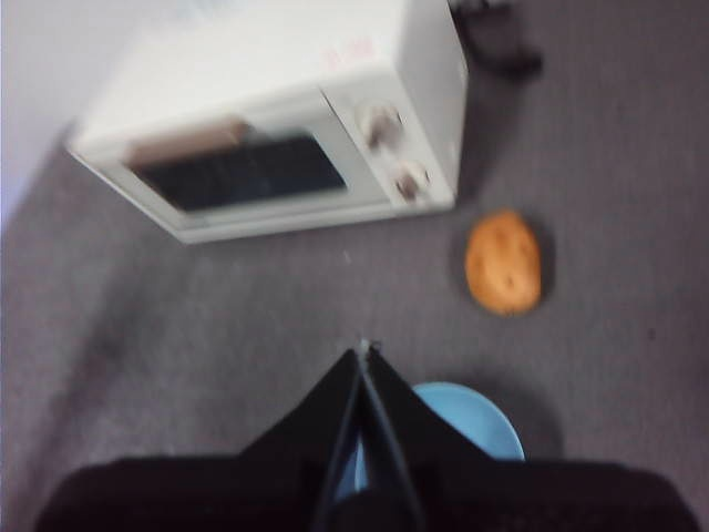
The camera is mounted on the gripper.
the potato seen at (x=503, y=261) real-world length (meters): 0.09
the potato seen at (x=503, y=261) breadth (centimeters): 6
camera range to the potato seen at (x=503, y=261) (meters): 0.41
